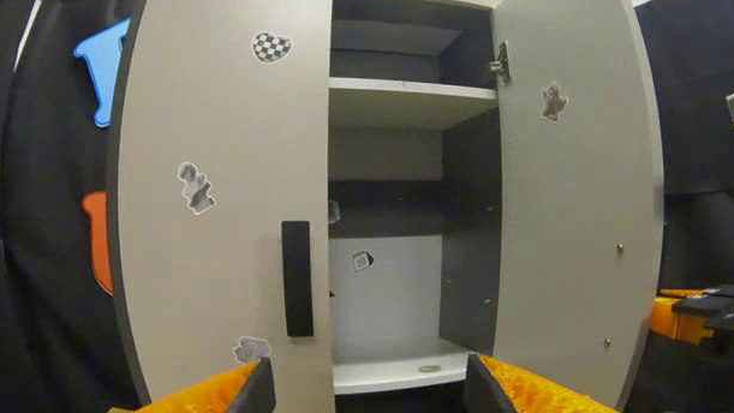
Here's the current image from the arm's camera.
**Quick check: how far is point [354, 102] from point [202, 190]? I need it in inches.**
Around 9.8 inches

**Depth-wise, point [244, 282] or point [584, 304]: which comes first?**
Point [584, 304]

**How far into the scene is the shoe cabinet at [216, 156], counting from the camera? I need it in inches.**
Around 15.9 inches

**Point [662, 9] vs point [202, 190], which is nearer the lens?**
Point [202, 190]

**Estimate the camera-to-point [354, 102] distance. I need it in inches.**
Around 20.4 inches

